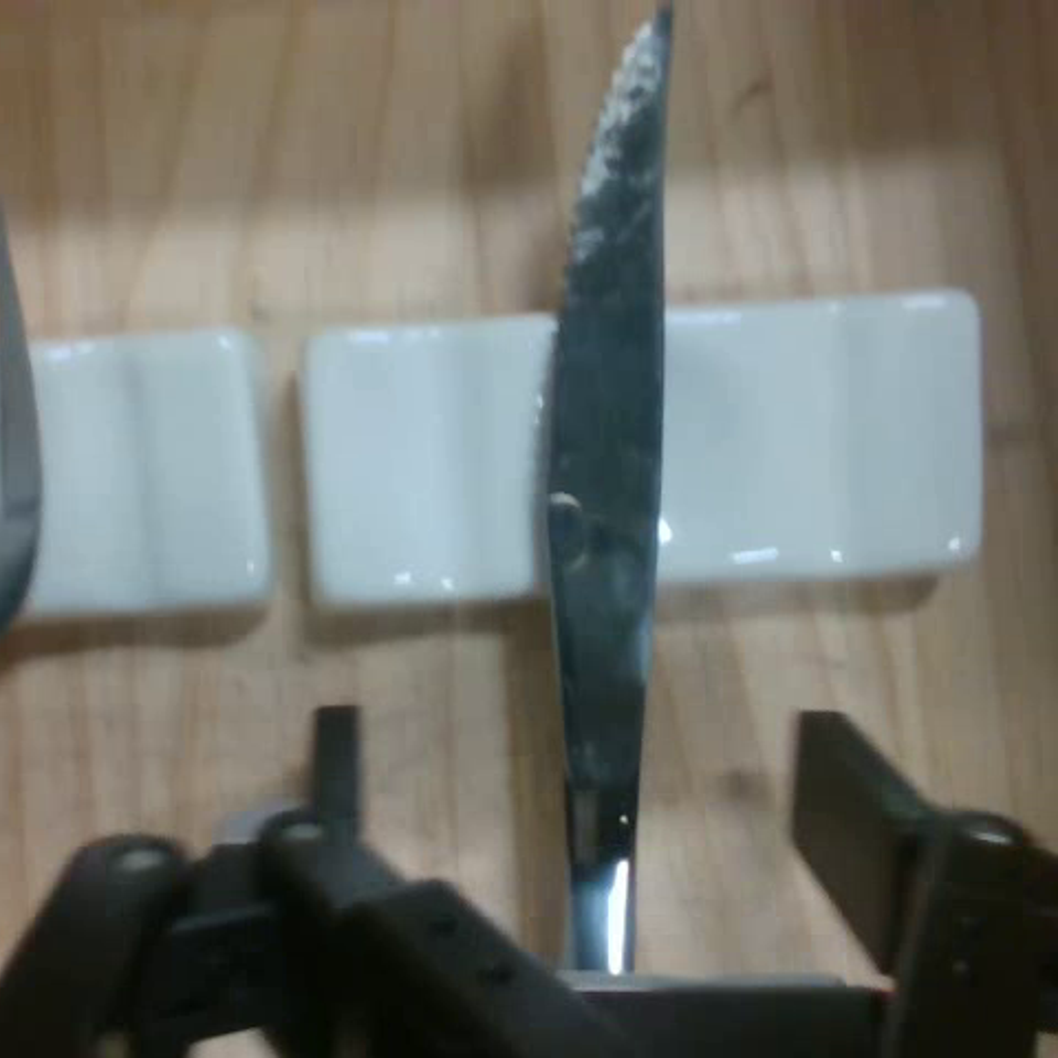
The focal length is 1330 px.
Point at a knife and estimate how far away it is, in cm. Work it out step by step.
Position in the image: (605, 375)
Edge pixels: (547, 488), (659, 490)
Span in pixels = sqrt((659 - 547)^2 + (490 - 488)^2) = 112 px
True span: about 1.8 cm
Distance = focal length * true span / span in pixels = 1330 * 1.8 / 112 = 21.4 cm
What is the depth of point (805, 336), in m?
0.211
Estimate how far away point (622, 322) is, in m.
0.211
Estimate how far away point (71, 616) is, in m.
0.213
